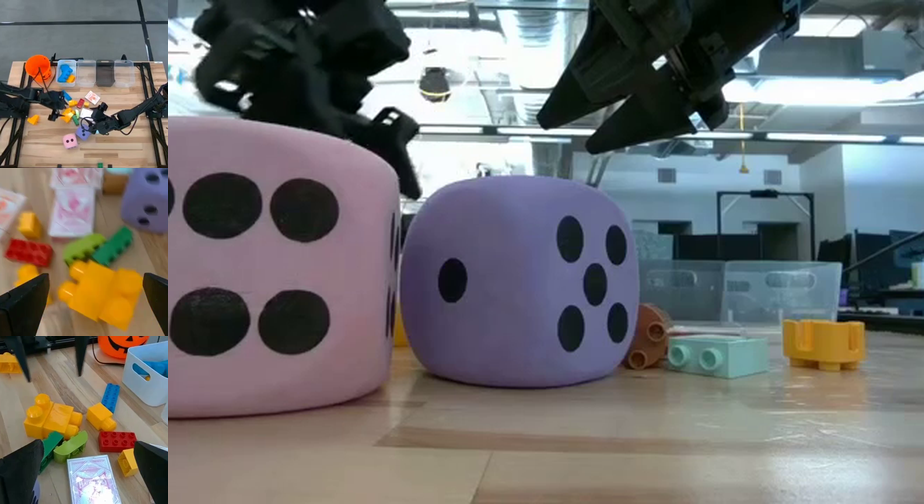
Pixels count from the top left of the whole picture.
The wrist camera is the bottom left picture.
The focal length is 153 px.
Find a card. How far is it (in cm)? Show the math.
Pixel: (94, 475)
Opposite edges: (69, 484), (114, 478)
Apparent span = sqrt((114 - 69)**2 + (484 - 478)**2) = 45 px
Physical span ~ 6.5 cm
Distance from the camera = focal length * physical span / apparent span = 153 * 6.5 / 45 = 22.1 cm
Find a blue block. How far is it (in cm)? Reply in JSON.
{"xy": [110, 396], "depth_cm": 34.7}
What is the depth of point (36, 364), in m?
0.434
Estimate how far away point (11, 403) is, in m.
0.327
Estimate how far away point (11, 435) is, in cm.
27.5
